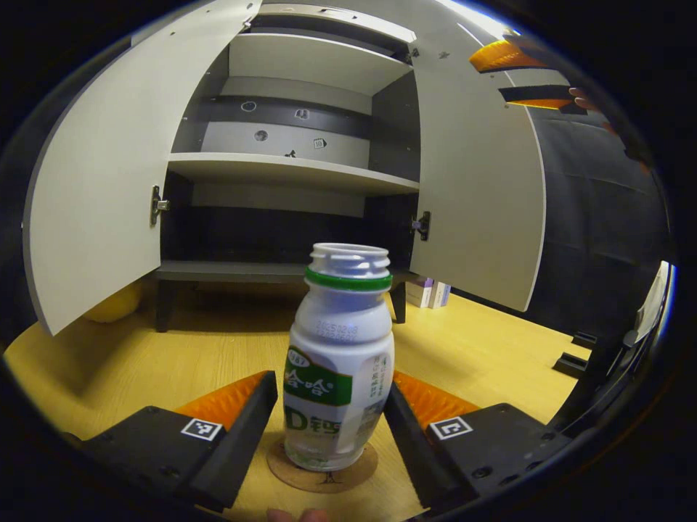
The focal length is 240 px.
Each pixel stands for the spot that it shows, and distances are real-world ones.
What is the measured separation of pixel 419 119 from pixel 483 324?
1.932ft

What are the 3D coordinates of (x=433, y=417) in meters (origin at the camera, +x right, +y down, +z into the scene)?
(0.040, 0.078, 0.076)

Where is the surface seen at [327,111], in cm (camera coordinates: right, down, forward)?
(-5.2, -53.1, 58.1)

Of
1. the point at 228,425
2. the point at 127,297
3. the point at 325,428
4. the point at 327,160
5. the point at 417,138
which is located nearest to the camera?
the point at 228,425

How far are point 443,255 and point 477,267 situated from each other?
7.4cm

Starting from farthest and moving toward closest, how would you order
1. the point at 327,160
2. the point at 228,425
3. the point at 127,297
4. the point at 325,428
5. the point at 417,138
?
the point at 327,160, the point at 417,138, the point at 127,297, the point at 325,428, the point at 228,425

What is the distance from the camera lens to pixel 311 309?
0.321 feet

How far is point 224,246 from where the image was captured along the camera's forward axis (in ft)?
1.722

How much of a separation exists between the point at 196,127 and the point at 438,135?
1.727 feet

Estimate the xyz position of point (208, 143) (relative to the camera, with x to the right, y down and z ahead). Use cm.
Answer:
(-36.6, -36.6, 46.3)

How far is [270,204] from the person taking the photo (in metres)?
0.566

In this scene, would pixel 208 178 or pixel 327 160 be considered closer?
pixel 208 178

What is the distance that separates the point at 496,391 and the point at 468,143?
0.450 m

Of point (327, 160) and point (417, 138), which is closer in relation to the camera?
point (417, 138)

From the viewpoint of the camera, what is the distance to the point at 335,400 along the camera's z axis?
0.089 metres

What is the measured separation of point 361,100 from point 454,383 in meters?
0.904

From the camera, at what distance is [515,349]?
380 mm

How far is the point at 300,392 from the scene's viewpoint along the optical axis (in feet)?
0.309

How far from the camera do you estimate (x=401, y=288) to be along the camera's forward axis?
1.625 feet

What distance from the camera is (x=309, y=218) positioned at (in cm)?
61.8

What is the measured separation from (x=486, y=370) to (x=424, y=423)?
1.121ft

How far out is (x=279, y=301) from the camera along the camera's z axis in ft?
1.851

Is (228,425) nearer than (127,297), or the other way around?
(228,425)
